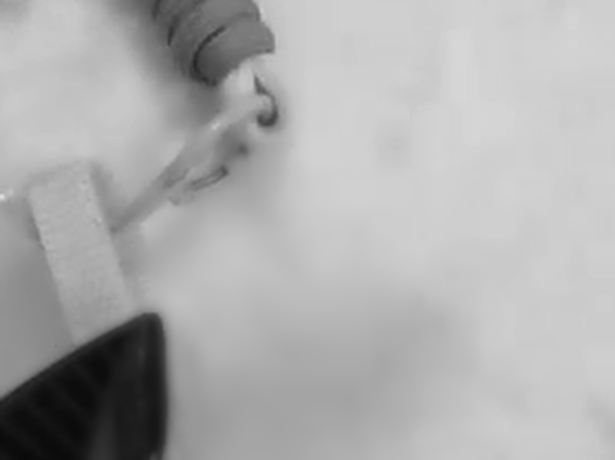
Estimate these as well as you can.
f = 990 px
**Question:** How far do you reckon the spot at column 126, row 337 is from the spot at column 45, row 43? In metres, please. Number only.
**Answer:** 0.075

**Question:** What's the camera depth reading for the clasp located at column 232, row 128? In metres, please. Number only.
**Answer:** 0.169

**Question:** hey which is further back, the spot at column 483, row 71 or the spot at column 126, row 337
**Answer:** spot at column 483, row 71

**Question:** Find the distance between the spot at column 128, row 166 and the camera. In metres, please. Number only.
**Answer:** 0.178

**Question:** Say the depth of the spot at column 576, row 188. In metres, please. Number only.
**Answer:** 0.172

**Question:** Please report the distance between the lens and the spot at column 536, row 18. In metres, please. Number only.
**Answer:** 0.175

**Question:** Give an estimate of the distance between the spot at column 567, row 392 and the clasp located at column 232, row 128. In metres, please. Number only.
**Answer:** 0.071

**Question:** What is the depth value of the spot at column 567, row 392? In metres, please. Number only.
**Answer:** 0.168

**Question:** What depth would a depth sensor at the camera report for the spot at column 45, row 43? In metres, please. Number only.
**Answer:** 0.181

